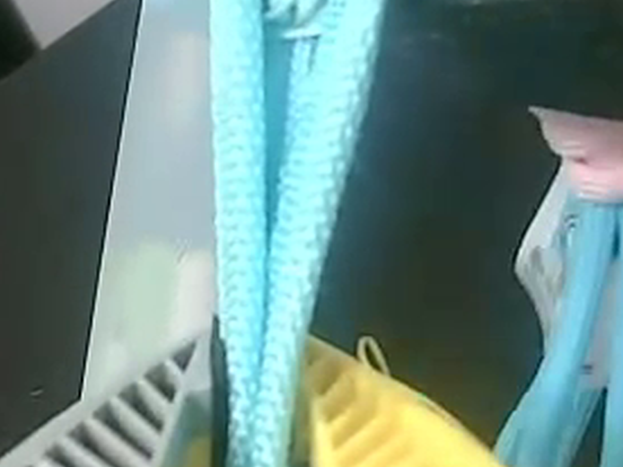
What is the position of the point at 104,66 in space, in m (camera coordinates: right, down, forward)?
(-0.080, -0.065, 0.395)

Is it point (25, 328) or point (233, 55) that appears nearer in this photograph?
point (233, 55)

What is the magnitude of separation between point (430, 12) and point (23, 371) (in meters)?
0.228

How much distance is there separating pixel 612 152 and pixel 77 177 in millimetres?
257

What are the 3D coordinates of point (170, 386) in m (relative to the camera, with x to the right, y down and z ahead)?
(-0.016, 0.017, 0.119)

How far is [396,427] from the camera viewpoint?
0.359 ft

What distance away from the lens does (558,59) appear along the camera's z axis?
11.4 centimetres

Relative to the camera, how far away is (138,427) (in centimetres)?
10.7

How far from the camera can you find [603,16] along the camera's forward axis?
0.102 metres

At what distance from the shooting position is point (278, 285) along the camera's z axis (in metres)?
0.122

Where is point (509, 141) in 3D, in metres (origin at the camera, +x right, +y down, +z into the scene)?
(0.060, -0.028, 0.309)

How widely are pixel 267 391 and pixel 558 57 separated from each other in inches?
1.98

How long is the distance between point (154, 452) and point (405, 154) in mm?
225

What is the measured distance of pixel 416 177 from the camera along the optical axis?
0.312 m

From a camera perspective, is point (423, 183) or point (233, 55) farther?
point (423, 183)

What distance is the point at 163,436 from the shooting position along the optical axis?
10.5cm

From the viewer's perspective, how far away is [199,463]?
11.5 cm

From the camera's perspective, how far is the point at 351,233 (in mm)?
308

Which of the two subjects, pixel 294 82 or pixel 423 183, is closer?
pixel 294 82

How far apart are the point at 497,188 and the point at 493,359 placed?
0.057 meters

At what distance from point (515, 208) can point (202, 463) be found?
0.638 feet
